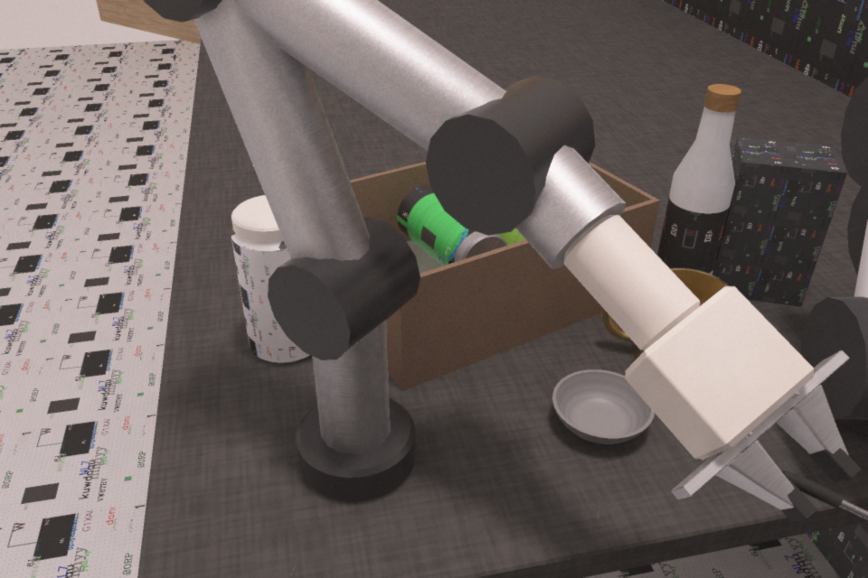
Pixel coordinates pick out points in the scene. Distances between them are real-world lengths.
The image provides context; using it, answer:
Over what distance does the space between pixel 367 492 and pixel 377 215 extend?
0.343 m

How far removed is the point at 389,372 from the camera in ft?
2.350

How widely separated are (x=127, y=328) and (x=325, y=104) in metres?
1.236

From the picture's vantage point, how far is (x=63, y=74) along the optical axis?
162.12 inches

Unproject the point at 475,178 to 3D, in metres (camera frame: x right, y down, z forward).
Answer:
(0.024, -0.064, 0.435)

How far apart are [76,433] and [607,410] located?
5.260ft

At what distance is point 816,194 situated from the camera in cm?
74.5

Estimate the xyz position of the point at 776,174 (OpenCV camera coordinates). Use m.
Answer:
(0.338, -0.113, 0.744)

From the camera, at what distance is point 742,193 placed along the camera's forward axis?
76.3cm

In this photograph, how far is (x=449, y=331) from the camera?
0.694 m

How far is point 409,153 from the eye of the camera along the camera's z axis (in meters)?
1.147

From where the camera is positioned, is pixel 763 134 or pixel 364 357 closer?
pixel 364 357

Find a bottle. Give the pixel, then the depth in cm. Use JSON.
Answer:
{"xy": [702, 188], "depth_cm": 73.8}

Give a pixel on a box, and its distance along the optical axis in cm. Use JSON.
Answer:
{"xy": [778, 218], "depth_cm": 76.8}

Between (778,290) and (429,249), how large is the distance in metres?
0.381

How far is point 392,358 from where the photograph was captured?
2.289 ft

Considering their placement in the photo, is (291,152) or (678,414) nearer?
(678,414)

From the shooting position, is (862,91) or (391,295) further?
(862,91)

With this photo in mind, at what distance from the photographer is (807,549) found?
159.7 centimetres
